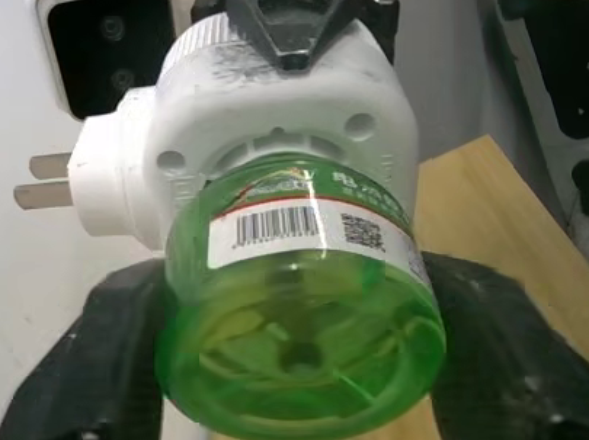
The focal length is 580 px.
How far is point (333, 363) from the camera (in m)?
0.080
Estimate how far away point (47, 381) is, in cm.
6.6
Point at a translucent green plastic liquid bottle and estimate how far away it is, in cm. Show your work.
Location: (306, 337)
Opposite edges: (172, 299), (432, 299)
Span in the image = 432 - 172 = 260 px
Real span ≈ 3.4 cm
Depth = focal length × real span / span in the image = 580 × 3.4 / 260 = 7.6 cm
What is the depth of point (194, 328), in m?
0.075
